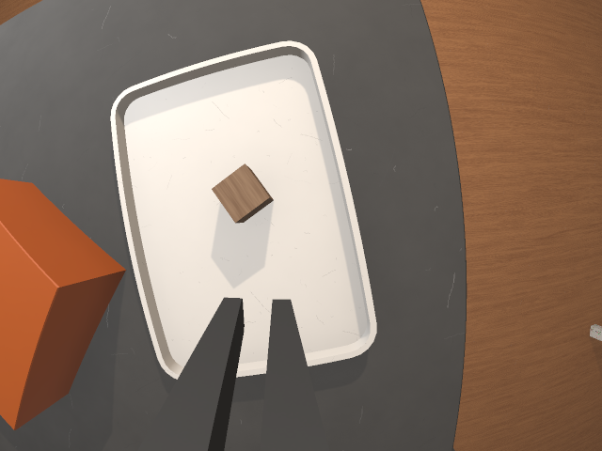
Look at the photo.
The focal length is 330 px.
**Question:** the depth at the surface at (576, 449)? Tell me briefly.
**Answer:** It's 106.1cm away.

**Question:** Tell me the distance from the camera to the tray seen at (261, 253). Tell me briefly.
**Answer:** The camera is 23.6cm from the tray seen at (261, 253).

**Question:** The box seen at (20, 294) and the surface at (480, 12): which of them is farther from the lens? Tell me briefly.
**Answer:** The surface at (480, 12) is deeper.

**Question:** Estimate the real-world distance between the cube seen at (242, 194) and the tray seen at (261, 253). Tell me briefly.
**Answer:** The distance is about 4.9cm.

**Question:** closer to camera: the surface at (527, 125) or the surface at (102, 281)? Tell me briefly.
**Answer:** The closer one is the surface at (102, 281).

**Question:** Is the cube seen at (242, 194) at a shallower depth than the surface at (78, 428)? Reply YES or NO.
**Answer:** YES.

